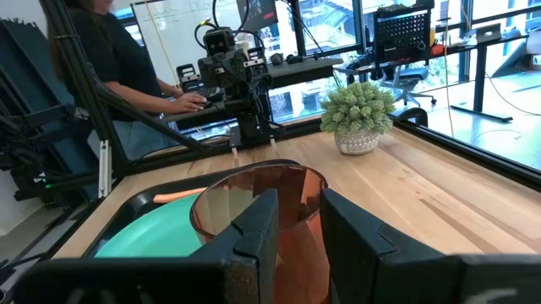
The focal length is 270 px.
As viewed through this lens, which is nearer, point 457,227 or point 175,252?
point 457,227

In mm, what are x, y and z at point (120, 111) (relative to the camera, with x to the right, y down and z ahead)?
(-434, -117, 763)

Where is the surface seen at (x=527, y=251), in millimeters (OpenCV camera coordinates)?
(265, 104, 288)

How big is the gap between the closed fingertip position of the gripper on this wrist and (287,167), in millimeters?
101

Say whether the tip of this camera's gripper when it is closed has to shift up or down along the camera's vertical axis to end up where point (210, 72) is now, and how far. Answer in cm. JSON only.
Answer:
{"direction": "up", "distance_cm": 17.3}

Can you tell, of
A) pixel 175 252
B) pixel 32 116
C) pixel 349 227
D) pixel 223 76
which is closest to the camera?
pixel 349 227

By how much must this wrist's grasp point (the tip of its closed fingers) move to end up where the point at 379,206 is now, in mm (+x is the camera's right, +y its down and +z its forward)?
(143, 62, 299)

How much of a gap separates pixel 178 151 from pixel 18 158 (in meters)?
0.388

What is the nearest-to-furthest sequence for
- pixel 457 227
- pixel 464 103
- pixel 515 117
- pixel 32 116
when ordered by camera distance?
1. pixel 457 227
2. pixel 32 116
3. pixel 515 117
4. pixel 464 103

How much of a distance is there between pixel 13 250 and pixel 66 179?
2.087 metres

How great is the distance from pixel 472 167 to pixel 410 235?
0.210m

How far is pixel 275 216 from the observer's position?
88 mm

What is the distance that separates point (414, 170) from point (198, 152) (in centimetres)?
54.0

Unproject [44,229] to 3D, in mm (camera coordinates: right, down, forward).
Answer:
(-1986, 657, 2335)

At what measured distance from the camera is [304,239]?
0.468ft

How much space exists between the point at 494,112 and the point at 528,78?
1.376 meters

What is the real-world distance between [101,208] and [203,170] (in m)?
0.229

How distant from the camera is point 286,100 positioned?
121.95 inches

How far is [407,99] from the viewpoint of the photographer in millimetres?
3402

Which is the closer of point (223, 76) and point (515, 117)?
point (223, 76)

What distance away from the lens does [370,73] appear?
96.05 inches

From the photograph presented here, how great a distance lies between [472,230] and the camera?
33.0 centimetres

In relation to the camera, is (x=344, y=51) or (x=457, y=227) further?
(x=344, y=51)

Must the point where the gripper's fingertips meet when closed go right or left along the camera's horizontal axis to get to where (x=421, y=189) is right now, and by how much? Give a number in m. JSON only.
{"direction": "right", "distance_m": 0.217}

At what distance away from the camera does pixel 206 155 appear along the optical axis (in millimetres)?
762

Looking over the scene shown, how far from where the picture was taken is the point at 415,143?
58.1cm

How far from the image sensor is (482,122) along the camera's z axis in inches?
106.10
